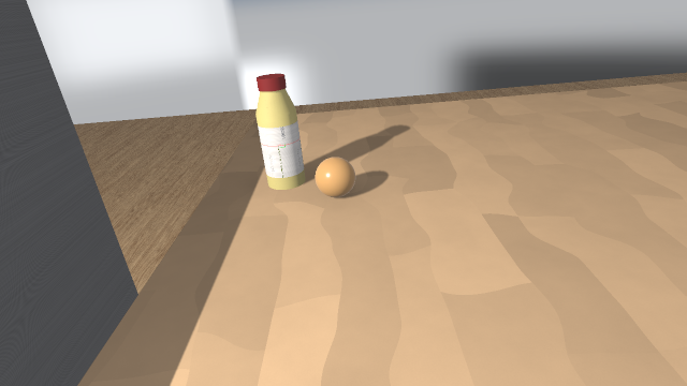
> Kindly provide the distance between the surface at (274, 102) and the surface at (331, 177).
About 0.101 m.
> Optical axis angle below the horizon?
About 26 degrees.
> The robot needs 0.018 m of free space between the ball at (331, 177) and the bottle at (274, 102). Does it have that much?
Yes.
